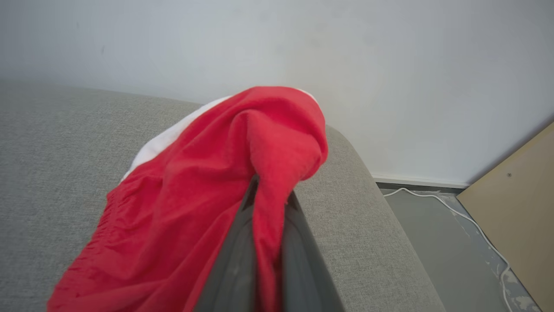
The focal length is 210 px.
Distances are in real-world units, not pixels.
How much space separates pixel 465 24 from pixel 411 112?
9.24 inches

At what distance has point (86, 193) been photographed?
149 millimetres

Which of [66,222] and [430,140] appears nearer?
[66,222]

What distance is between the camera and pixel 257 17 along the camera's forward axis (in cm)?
38.2

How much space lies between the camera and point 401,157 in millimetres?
752

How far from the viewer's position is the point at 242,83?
0.469m

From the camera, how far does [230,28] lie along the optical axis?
38.5cm

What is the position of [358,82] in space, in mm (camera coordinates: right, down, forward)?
(200, -178, 513)

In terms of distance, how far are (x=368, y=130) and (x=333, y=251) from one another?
520 millimetres

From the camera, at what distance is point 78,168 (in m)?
0.159

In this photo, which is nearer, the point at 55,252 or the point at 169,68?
the point at 55,252

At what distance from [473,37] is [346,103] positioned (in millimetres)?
324

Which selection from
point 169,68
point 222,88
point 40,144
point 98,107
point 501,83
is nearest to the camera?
point 40,144

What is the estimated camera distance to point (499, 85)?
0.588m

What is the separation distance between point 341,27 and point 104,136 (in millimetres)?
437

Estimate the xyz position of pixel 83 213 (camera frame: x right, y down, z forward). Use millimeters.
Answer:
(-131, 39, 140)

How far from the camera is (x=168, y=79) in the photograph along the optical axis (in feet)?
1.423

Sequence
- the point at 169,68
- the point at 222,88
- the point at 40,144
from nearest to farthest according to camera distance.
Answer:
the point at 40,144
the point at 169,68
the point at 222,88

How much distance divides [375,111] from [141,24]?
56.7cm

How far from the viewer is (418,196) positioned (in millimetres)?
874

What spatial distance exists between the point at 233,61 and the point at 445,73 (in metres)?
0.536

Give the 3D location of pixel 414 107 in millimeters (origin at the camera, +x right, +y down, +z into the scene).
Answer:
(399, -137, 600)

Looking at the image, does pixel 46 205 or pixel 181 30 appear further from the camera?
pixel 181 30
